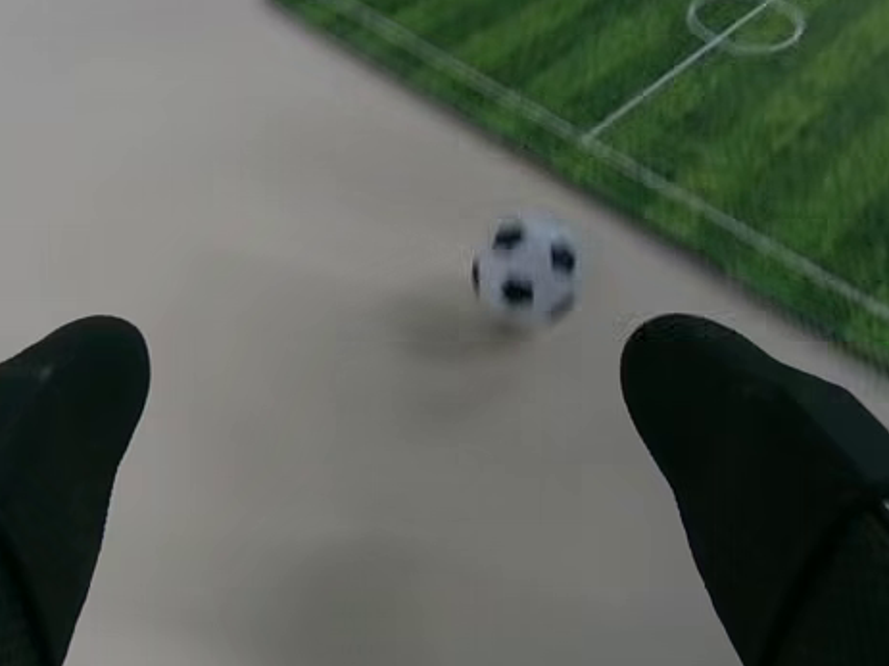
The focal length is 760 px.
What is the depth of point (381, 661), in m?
0.12
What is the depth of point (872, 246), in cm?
17.8
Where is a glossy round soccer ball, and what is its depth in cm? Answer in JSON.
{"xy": [525, 273], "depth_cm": 16.0}
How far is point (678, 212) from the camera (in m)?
0.19
